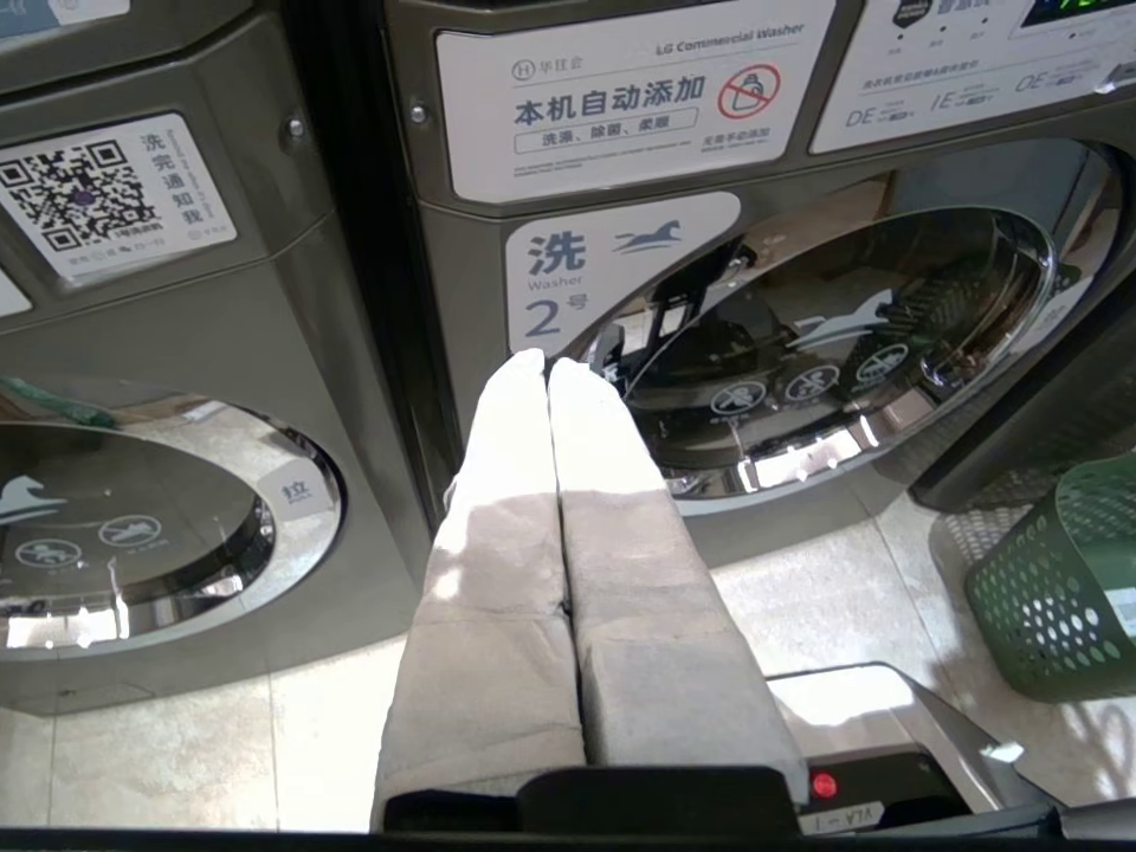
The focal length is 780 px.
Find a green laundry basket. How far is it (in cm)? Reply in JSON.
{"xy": [1097, 589], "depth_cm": 90.2}
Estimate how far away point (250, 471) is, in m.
0.665
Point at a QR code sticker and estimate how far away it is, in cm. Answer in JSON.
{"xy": [72, 185], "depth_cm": 37.5}
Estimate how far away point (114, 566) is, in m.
0.765
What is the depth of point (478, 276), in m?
0.512
